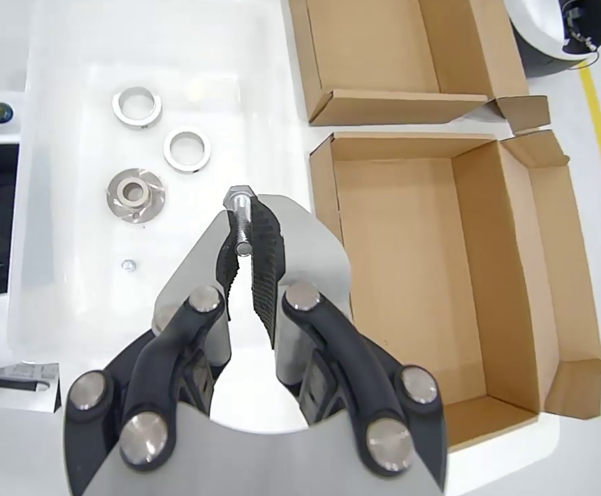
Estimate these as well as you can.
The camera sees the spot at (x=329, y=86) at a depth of 38.9 cm.
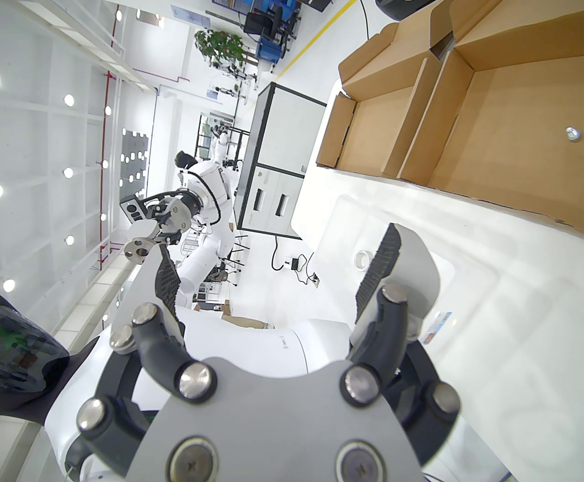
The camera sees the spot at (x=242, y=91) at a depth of 532.2 cm.
